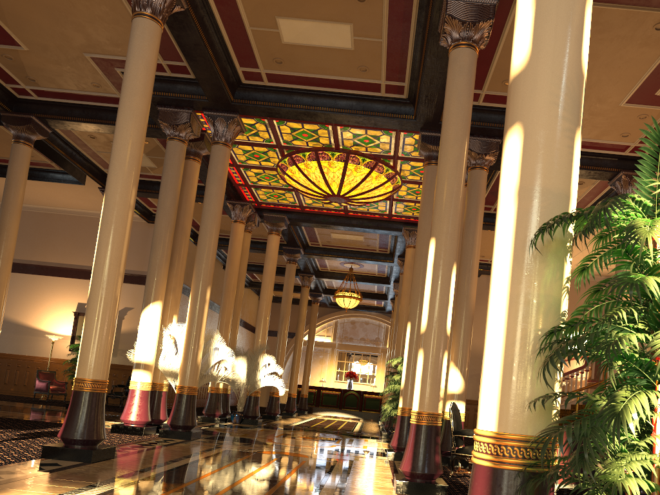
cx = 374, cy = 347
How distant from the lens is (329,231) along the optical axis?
1800 centimetres

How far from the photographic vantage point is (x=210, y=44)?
27.4 feet

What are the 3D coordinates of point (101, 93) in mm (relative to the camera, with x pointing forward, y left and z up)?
(10525, 5188, 4763)

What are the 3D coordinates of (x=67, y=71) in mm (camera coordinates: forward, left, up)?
(9887, 5481, 4860)

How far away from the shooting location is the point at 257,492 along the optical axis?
17.9 ft

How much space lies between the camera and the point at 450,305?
655cm

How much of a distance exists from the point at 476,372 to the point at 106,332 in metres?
15.7

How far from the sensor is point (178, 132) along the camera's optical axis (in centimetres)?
1022

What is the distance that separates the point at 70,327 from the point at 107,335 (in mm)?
13673

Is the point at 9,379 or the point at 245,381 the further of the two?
the point at 9,379

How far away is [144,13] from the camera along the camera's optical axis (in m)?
6.82

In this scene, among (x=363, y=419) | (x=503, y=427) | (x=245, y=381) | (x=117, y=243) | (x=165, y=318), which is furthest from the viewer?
(x=363, y=419)

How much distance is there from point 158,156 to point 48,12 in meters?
4.99

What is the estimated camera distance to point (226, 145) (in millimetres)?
10265

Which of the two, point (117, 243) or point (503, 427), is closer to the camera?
point (503, 427)

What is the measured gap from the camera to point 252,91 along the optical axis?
9773 millimetres

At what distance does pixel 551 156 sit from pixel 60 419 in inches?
454

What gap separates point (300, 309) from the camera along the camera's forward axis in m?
23.2

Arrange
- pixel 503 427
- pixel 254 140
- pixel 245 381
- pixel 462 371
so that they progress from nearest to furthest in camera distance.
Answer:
pixel 503 427
pixel 462 371
pixel 254 140
pixel 245 381

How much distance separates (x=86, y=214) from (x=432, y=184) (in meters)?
13.8

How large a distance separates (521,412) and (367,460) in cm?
712

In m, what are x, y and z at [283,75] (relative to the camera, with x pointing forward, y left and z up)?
(9.34, 1.57, 4.53)

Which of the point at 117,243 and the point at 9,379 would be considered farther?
the point at 9,379
